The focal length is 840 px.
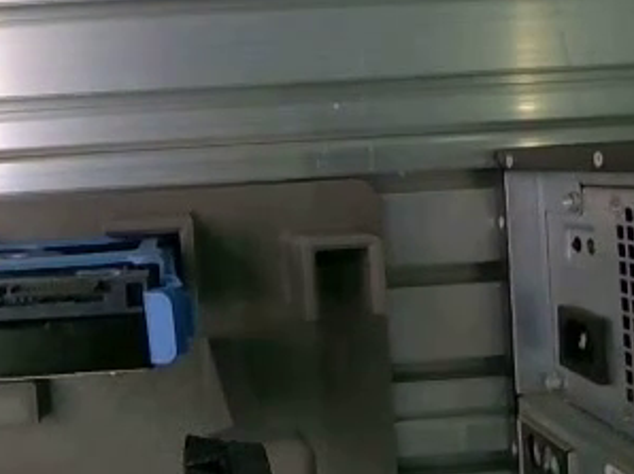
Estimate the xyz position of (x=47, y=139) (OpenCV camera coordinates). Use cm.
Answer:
(-11.2, -4.0, 33.8)

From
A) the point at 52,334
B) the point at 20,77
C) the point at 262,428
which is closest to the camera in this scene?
the point at 52,334

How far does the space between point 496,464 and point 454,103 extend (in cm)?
15.3

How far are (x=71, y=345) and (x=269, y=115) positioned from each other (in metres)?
0.181

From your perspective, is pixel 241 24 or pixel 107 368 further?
pixel 241 24

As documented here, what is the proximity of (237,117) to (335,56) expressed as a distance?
0.161 feet

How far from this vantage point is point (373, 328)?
0.363 metres

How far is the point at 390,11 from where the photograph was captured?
0.359 meters

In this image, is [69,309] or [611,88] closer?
[69,309]

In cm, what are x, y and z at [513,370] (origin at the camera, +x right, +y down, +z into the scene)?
(8.0, 5.5, 37.8)

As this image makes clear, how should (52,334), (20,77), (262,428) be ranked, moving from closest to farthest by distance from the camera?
(52,334), (20,77), (262,428)

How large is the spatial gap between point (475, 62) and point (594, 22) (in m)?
0.055

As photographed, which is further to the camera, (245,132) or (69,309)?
(245,132)

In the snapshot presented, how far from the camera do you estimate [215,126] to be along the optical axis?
0.350 meters

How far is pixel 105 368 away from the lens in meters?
0.195

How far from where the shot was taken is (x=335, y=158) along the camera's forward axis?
359 mm

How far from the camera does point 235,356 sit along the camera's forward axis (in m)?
0.352

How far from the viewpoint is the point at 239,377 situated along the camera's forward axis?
13.90 inches

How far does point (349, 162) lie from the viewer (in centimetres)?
36.1

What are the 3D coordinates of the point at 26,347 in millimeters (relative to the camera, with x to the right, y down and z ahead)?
(-67, 26, 191)

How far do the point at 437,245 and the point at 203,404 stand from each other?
0.388ft

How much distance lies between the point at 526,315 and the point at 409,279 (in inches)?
1.89

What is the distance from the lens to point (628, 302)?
313mm
